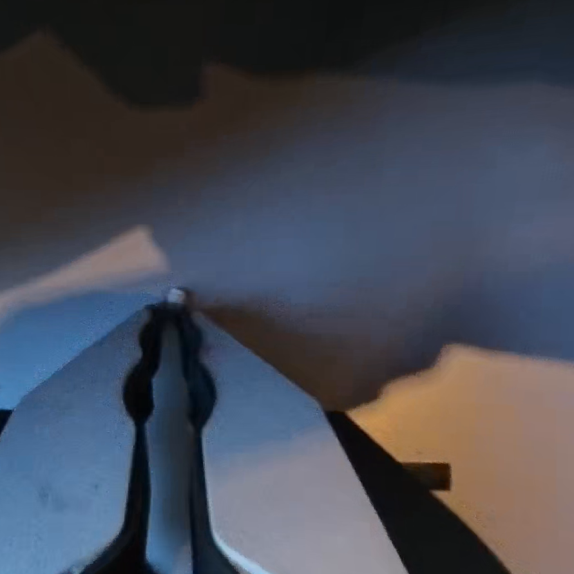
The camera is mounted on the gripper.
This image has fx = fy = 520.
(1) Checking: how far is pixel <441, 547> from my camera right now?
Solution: approximately 7.3cm
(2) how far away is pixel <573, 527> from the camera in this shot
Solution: approximately 16.1cm
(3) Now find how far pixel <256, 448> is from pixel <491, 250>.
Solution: approximately 11.5cm
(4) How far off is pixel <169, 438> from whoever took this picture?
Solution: approximately 14.2cm
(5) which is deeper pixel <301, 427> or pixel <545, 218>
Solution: pixel <545, 218>
